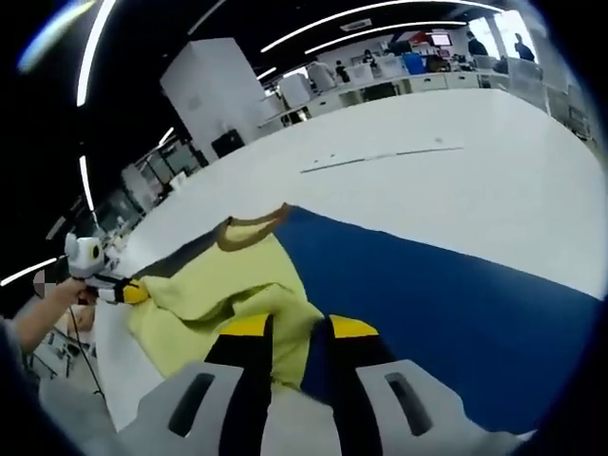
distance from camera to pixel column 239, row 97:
239.6 cm
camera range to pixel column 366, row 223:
19.4 cm
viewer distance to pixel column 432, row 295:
10.8 cm
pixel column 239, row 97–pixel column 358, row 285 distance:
313.4 cm
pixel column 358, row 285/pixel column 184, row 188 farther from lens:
Pixel column 184, row 188
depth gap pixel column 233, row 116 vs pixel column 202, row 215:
189.9 cm
